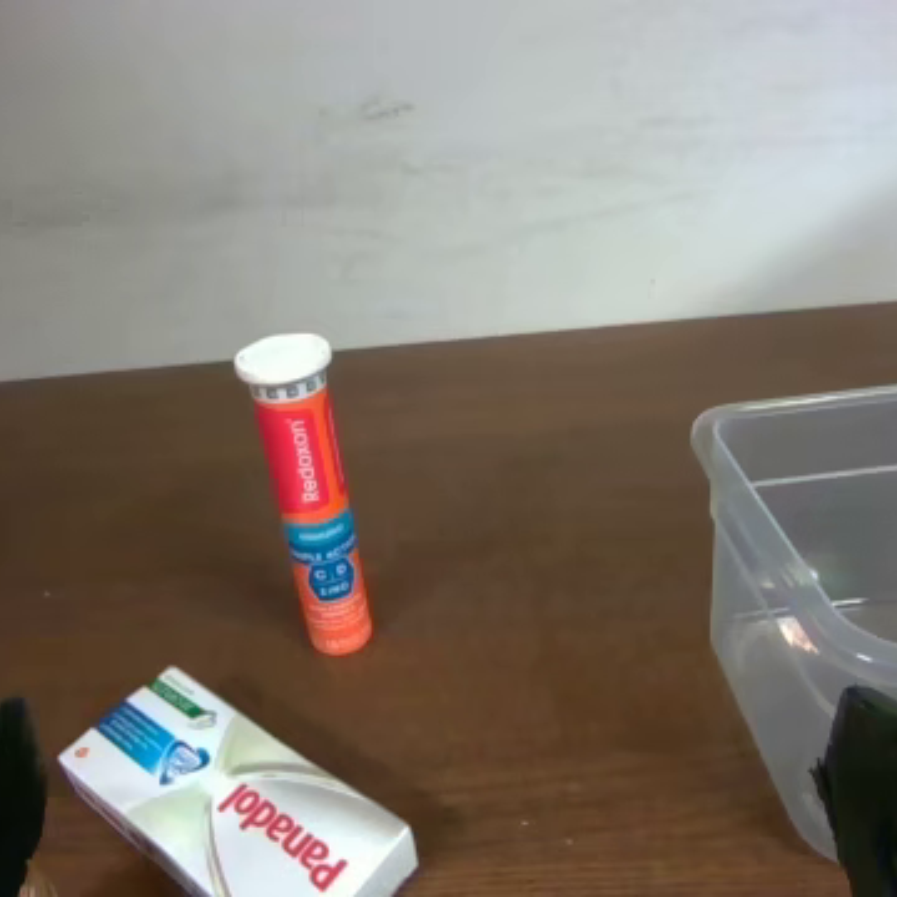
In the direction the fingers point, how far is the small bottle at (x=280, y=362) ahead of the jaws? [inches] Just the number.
7.6
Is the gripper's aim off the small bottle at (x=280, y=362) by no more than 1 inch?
nope
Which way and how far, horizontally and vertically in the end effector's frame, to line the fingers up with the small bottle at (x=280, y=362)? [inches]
2.1 to the left; 0.9 down
